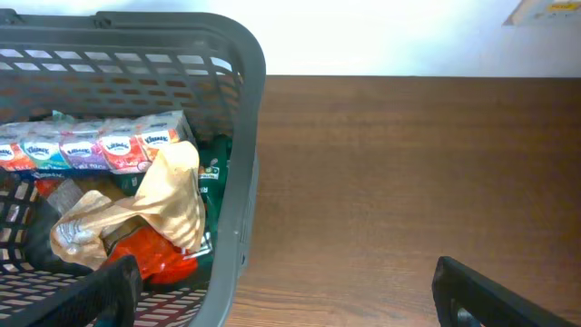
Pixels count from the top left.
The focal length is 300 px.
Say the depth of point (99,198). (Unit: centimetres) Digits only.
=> 36.6
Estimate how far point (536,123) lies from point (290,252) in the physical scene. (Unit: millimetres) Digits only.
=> 495
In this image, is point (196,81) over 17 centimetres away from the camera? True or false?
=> true
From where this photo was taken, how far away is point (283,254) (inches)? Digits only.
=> 18.6
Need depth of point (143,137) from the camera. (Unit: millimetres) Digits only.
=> 385
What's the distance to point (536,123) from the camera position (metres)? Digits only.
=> 0.525
